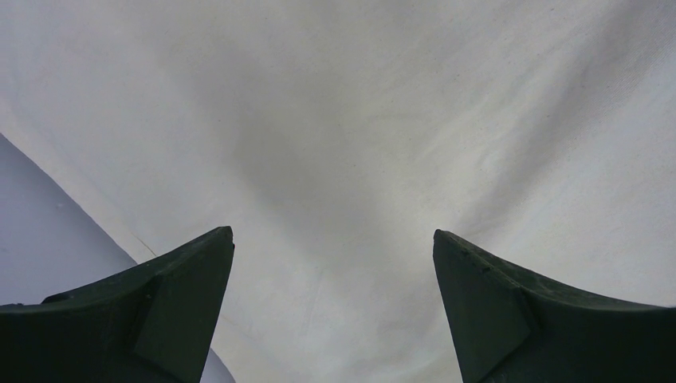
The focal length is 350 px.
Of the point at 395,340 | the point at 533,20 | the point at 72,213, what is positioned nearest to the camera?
the point at 533,20

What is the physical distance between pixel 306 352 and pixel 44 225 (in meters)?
0.282

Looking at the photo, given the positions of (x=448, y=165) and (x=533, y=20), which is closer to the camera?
(x=533, y=20)

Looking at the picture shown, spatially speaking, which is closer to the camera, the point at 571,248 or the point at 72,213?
the point at 571,248

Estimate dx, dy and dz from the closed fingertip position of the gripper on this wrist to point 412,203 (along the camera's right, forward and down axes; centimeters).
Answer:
(5.4, 8.9, -1.1)

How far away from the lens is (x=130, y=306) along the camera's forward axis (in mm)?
75

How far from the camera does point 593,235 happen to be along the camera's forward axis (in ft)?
0.711

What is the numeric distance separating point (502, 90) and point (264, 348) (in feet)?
1.049

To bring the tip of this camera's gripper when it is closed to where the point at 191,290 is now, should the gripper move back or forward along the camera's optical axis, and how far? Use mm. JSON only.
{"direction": "back", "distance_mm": 43}

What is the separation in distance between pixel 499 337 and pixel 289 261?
0.220m

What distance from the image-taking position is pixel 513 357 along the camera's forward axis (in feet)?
0.269

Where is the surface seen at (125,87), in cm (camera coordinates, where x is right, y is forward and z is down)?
(-15.8, 25.4, -7.9)

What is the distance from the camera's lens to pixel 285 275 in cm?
30.0

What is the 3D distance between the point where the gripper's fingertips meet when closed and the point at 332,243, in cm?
12.4

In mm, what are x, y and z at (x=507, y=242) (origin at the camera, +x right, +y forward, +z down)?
(116, 234, 34)

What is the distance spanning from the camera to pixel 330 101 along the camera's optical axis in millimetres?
220

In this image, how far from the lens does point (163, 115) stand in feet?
0.844

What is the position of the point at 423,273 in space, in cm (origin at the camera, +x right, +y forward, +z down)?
(6.6, 26.3, 6.1)

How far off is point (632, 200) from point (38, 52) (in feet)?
1.384

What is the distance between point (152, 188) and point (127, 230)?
0.219 ft

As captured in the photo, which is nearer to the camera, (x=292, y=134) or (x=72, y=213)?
(x=292, y=134)

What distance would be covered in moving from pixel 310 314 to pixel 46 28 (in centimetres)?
30.5

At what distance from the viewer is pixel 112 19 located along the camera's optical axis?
0.233m

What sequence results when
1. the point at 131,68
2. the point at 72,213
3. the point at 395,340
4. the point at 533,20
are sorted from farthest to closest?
1. the point at 72,213
2. the point at 395,340
3. the point at 131,68
4. the point at 533,20

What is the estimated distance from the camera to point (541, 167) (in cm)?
20.6

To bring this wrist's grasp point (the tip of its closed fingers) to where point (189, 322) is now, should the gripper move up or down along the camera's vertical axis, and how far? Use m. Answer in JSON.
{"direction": "down", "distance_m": 0.022}

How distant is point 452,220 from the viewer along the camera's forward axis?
0.236 meters
